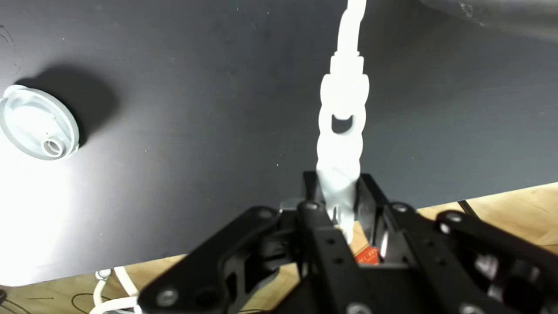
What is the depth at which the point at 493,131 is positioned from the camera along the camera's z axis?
1.290 ft

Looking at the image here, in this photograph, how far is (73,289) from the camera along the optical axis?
5.601 ft

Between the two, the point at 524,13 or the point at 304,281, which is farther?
the point at 524,13

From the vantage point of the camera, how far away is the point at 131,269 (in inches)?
64.10

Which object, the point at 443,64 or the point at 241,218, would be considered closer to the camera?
the point at 241,218

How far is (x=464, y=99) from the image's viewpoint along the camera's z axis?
37.0 centimetres

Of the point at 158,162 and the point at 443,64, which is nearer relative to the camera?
the point at 443,64

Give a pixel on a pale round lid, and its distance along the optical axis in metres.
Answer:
[40,124], 0.368 metres

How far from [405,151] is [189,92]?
0.274 m

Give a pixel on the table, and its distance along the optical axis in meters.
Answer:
(218, 87), 0.360 meters

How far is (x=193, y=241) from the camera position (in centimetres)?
49.4

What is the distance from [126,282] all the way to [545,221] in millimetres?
1850

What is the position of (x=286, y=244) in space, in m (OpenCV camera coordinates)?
(0.002, 0.032, 0.121)

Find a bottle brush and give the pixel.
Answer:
(341, 144)

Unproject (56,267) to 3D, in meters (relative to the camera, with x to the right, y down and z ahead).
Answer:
(-0.369, 0.178, 0.526)

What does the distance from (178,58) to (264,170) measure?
6.72 inches

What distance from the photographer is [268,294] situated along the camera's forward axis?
1756 mm

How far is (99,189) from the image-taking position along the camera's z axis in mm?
439

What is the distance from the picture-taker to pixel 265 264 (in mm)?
121

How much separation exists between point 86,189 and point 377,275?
455mm
